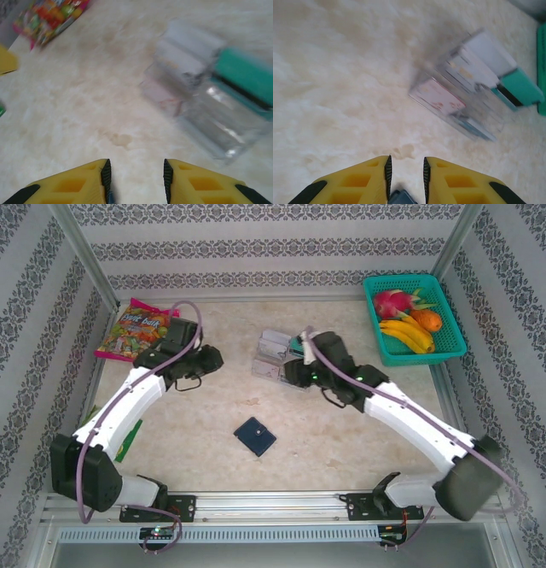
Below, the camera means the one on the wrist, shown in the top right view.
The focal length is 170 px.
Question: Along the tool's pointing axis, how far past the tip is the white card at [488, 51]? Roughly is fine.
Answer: roughly 189mm

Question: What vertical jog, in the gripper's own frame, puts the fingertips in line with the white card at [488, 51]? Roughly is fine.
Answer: 33mm up

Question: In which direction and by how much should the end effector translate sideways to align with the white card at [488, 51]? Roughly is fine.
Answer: 120mm to the right

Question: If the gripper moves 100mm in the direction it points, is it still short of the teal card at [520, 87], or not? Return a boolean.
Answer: true

